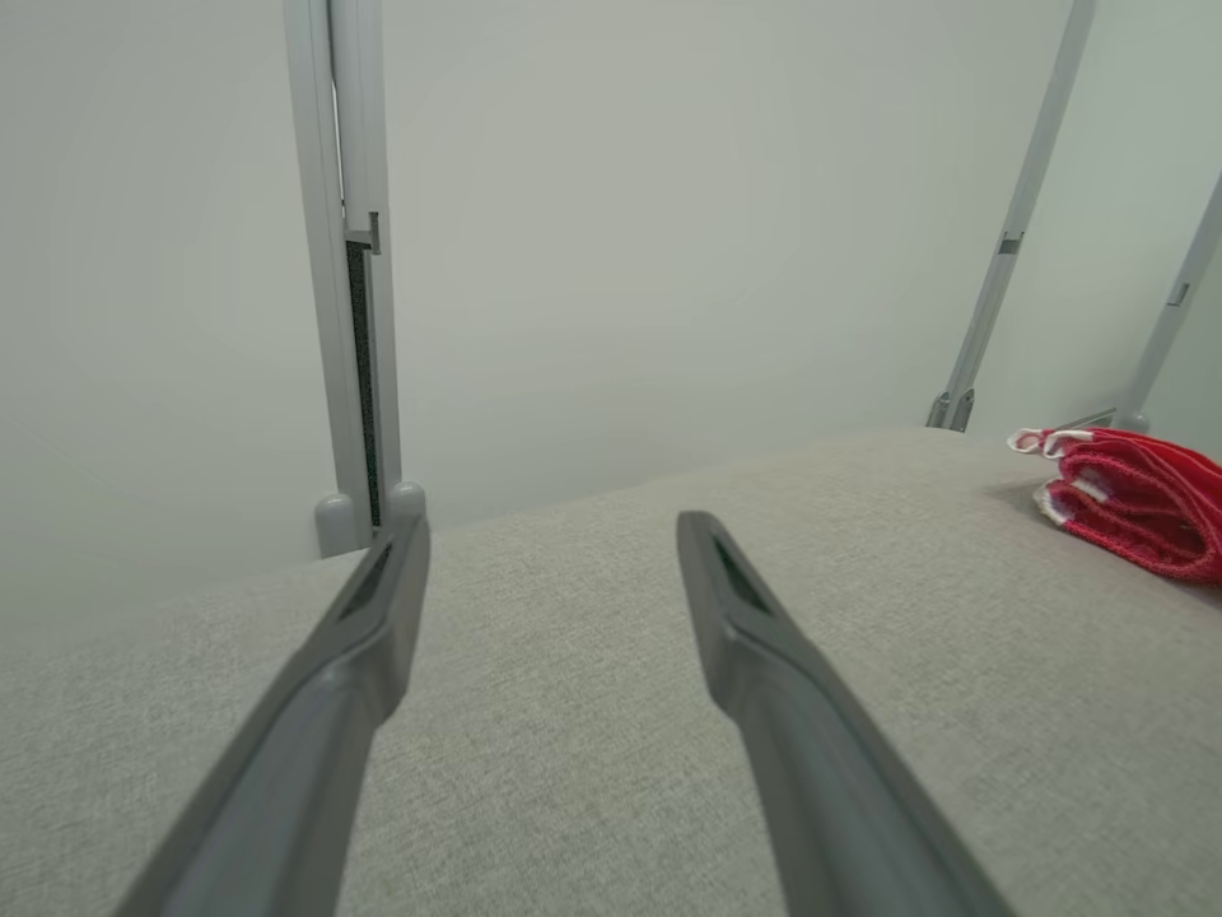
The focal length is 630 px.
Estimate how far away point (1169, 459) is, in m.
0.338
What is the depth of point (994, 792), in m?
0.205
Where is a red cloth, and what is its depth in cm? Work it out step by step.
Position in the image: (1141, 498)
Edges: (1158, 573), (1212, 461)
Size in pixels = √((1212 - 1158)² + (573 - 461)²) = 124 px
Actual size ≈ 6.6 cm
Depth = focal length × actual size / size in pixels = 630 × 6.6 / 124 = 33.5 cm
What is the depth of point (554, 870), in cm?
17.6
